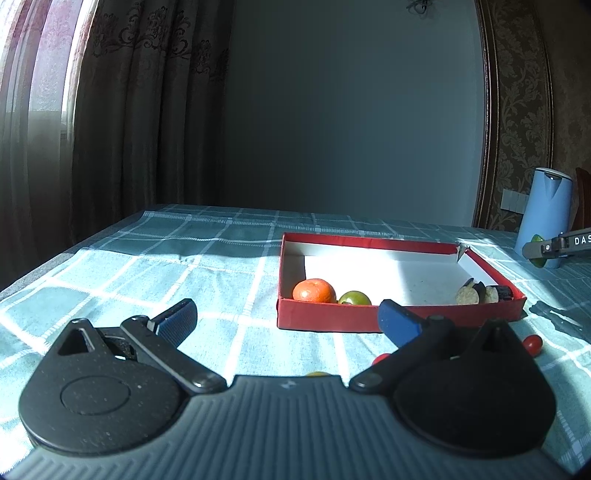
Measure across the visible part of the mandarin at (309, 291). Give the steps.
Actual span ≈ 4.1 cm
Endpoints: (292, 291), (334, 291)
Span in the image = 334 - 292 = 42 px
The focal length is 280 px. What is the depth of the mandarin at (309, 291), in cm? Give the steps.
Distance from the camera = focal length * actual span / span in the image = 280 * 4.1 / 42 = 27.3 cm
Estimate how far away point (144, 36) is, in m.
0.624
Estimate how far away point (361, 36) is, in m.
1.020
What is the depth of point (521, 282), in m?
0.351
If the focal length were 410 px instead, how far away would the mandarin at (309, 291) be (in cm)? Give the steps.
Distance from the camera = focal length * actual span / span in the image = 410 * 4.1 / 42 = 40.0 cm
